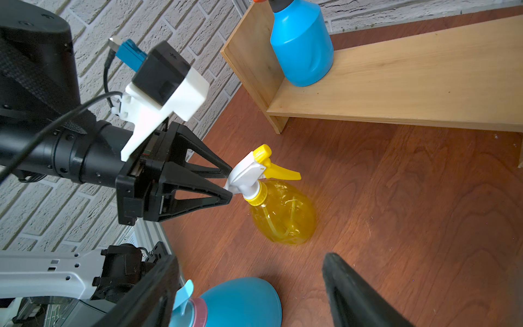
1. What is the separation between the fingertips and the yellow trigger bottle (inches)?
7 in
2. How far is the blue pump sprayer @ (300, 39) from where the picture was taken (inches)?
12 in
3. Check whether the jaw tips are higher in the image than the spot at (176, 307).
yes
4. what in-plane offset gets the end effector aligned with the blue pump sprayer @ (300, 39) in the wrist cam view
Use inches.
right 3 in, up 5 in
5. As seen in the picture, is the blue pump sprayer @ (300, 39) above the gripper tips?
yes
